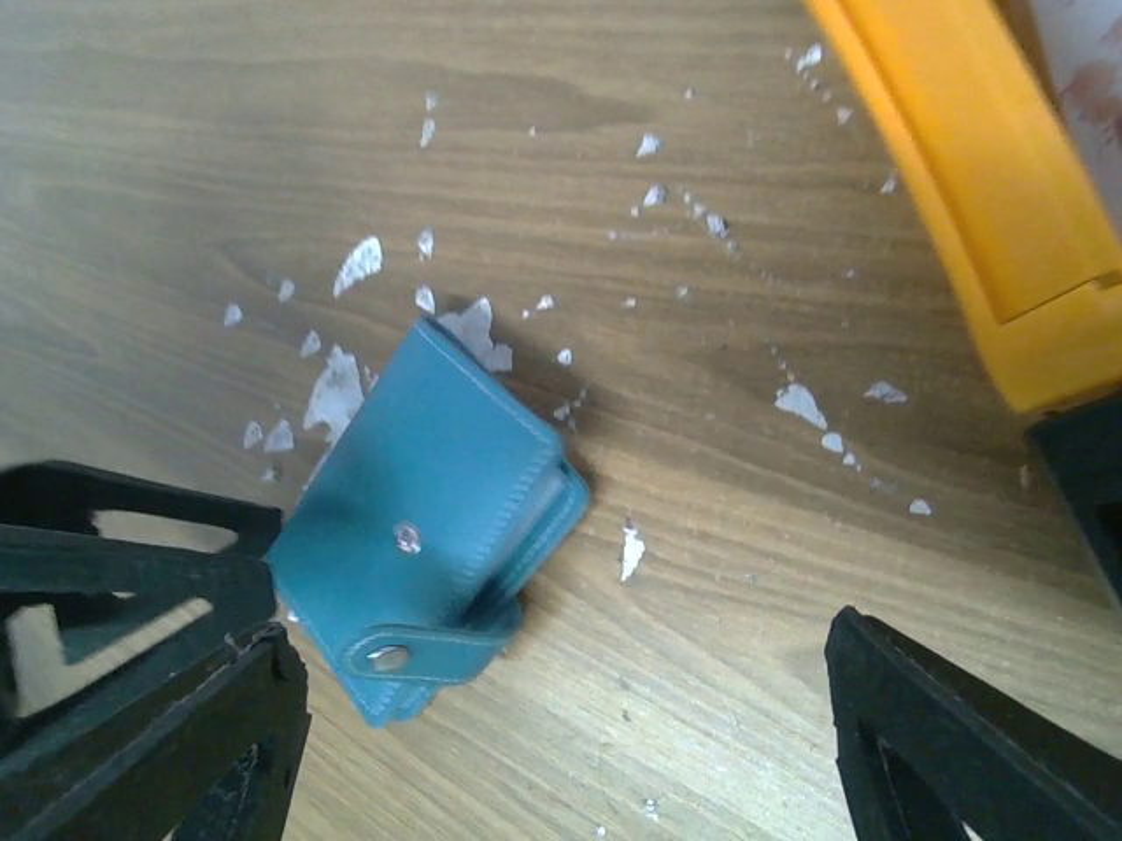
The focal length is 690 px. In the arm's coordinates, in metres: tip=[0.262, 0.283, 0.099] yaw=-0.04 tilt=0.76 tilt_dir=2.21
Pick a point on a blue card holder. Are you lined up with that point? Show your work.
Blue card holder: at (446, 494)
Going straight down, the gripper lands at: (747, 586)
Offset right in the image ≈ -0.076 m
Offset up in the image ≈ 0.023 m
Image right, in the arm's axes = (cos(yaw), sin(yaw)) = (cos(-0.04), sin(-0.04)) = (0.999, -0.040)
Image up, in the arm's axes = (-sin(yaw), cos(yaw)) = (0.040, 0.999)
Move = offset right × image right + offset up × image up = -0.076 × (0.999, -0.040) + 0.023 × (0.040, 0.999) = (-0.075, 0.026) m
Target = tip + move = (0.262, 0.283) + (-0.075, 0.026) = (0.187, 0.309) m
Distance to move = √((-0.075)² + 0.026²) = 0.079 m
Lined up (within 0.02 m)? 0.079 ≥ 0.02, so no
